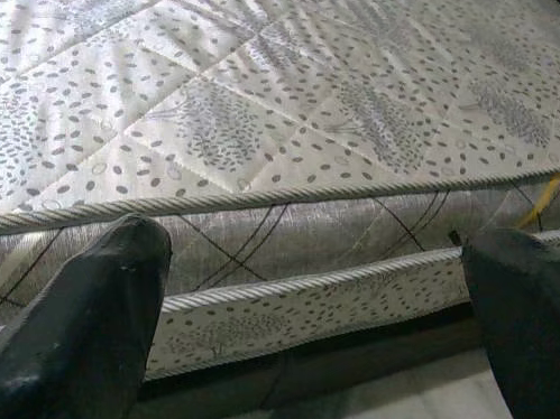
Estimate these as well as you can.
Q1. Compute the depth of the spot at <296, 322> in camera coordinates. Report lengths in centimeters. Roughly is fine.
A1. 42 cm

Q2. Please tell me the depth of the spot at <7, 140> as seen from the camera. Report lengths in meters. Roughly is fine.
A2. 0.31 m

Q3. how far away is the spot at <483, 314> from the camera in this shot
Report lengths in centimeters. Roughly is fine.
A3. 9 cm

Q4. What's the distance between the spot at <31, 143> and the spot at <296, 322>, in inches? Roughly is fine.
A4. 10 in

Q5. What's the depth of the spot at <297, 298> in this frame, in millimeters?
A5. 378 mm

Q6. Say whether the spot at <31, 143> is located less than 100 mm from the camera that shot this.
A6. No

